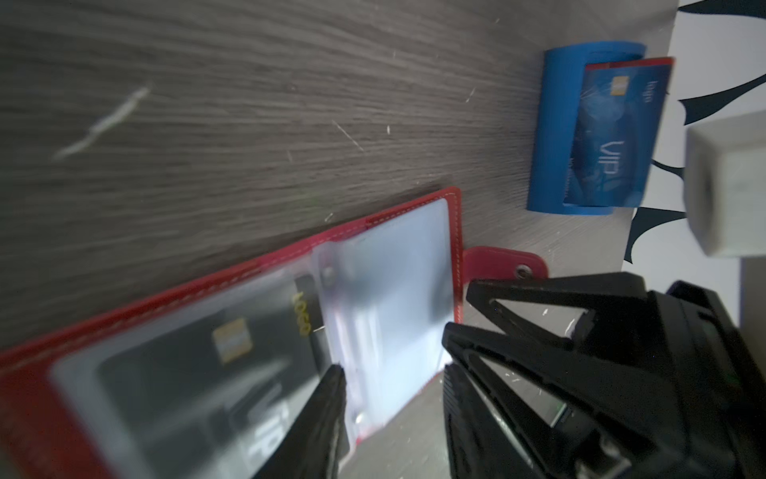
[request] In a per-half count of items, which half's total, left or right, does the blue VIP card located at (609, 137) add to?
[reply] right
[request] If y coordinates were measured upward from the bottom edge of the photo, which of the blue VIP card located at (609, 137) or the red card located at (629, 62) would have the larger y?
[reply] the red card
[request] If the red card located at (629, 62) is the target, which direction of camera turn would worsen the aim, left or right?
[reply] left
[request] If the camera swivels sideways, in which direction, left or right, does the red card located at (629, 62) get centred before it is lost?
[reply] right
